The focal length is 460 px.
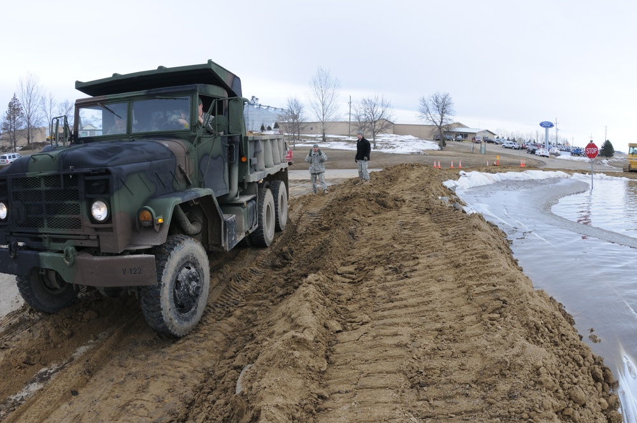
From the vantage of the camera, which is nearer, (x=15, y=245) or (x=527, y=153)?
(x=15, y=245)

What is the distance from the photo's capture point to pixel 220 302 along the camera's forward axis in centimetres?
574

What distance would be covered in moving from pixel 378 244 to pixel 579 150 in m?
67.2

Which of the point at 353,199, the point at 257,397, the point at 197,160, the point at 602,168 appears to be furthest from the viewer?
the point at 602,168

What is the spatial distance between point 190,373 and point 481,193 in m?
12.5

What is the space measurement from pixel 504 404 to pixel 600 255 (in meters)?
5.47

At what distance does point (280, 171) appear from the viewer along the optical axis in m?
9.65

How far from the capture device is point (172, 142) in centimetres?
520

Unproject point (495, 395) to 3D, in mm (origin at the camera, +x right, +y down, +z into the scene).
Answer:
(1170, 1216, 3037)

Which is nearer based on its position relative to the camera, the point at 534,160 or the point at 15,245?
the point at 15,245

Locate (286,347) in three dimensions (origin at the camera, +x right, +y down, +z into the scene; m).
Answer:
(-0.27, 1.16, 3.91)

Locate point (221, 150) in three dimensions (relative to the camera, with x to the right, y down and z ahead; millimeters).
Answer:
(-1281, -808, 6113)

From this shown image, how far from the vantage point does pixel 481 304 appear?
14.3 ft

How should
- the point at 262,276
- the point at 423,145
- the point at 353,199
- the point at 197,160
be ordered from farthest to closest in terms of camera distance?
1. the point at 423,145
2. the point at 353,199
3. the point at 262,276
4. the point at 197,160

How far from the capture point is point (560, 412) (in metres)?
2.89

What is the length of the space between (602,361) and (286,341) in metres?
2.59

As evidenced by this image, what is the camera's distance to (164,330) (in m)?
4.53

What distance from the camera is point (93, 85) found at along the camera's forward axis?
20.4 ft

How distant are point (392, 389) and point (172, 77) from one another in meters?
4.85

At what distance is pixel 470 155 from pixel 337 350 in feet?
130

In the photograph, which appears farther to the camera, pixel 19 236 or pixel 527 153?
pixel 527 153

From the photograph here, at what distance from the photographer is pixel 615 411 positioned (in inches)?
123

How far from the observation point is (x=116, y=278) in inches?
162
